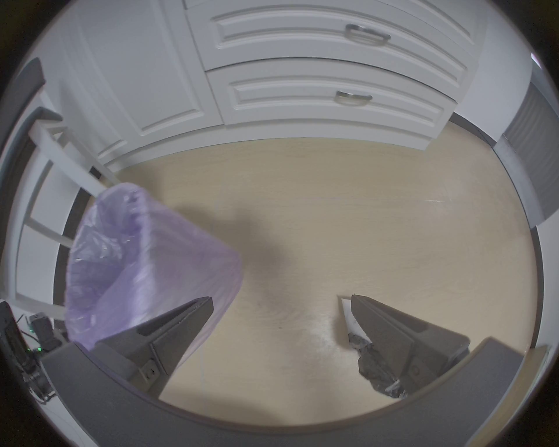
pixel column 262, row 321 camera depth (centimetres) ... 28.3
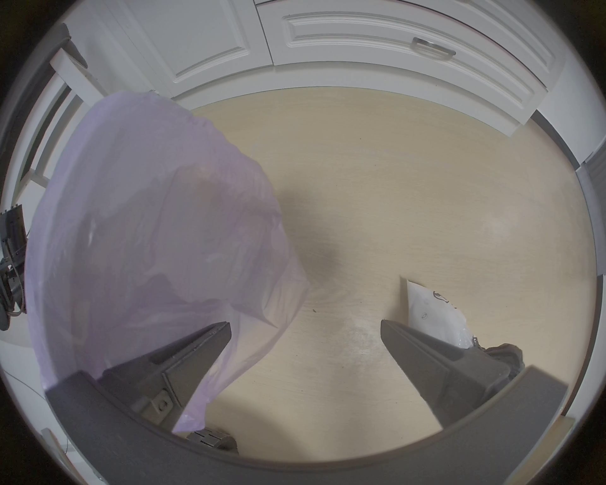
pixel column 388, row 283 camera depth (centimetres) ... 22.1
